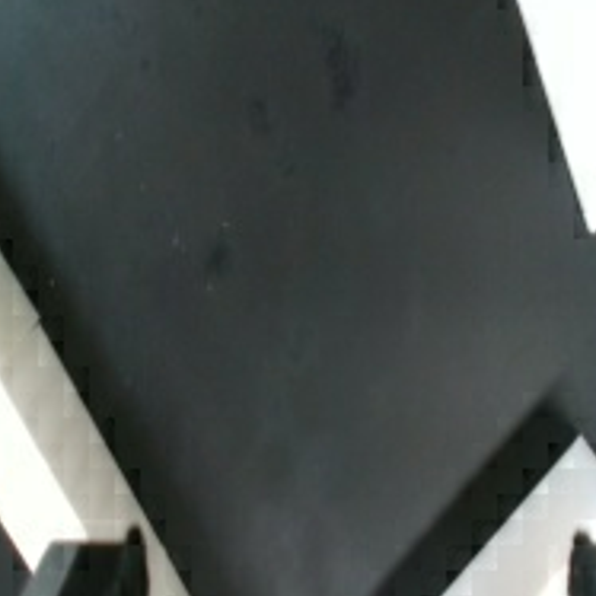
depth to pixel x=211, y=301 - 191mm.
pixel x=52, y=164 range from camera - 183mm.
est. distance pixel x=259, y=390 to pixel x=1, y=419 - 85mm.
